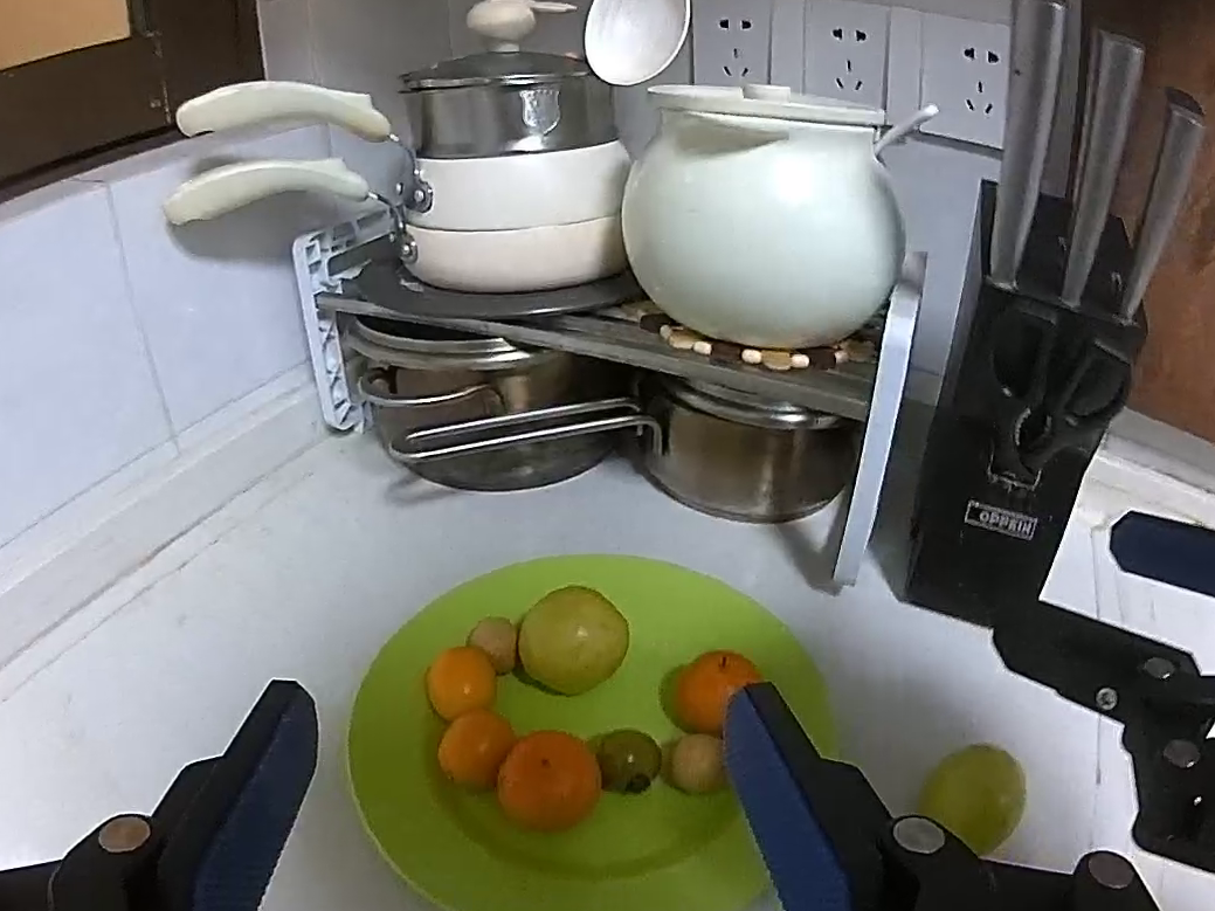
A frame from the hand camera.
Moving the small orange at pixel (551, 775) over to the pot rack at pixel (856, 391) requires a horizontal shift in the frame to the right.
For the small orange at pixel (551, 775) versus the pot rack at pixel (856, 391) in the camera frame, the vertical direction is down.
The pot rack at pixel (856, 391), compared to the green plate at pixel (661, 865), appears on the right side in the image.
